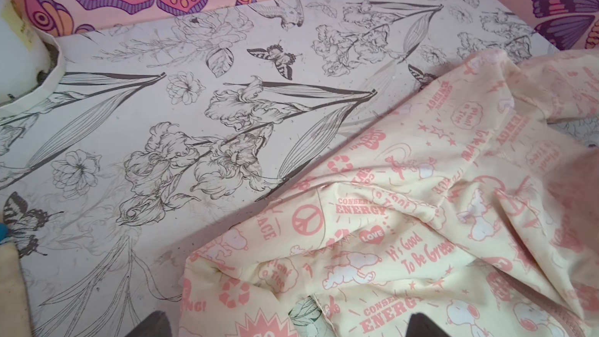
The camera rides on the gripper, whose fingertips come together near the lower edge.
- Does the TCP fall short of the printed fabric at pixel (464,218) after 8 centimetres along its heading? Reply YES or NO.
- YES
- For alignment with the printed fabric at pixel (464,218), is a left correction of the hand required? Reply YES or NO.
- NO
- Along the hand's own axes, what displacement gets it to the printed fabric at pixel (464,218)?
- 20.6 centimetres to the right; 8.6 centimetres down; 18.9 centimetres forward
